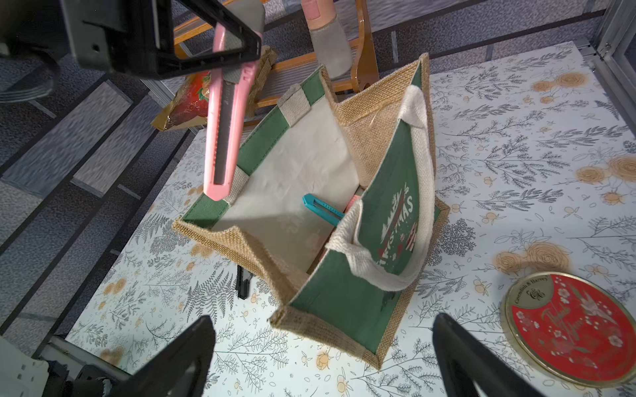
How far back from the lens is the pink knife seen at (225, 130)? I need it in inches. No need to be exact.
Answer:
Approximately 8 in.
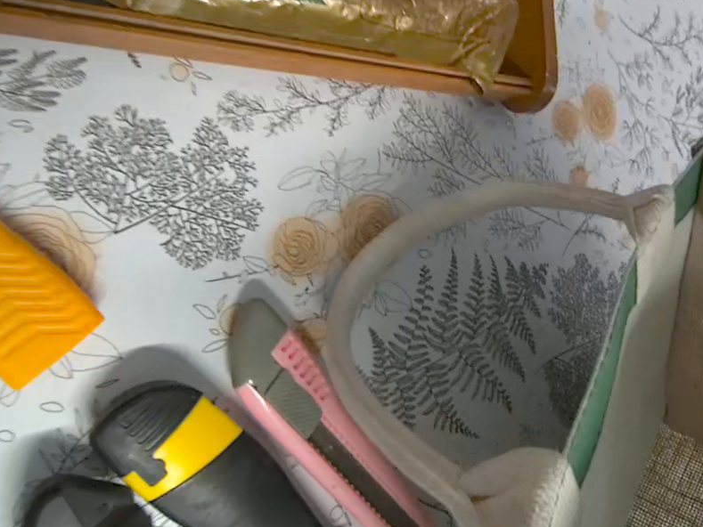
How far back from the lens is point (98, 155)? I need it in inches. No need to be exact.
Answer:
Approximately 10 in.
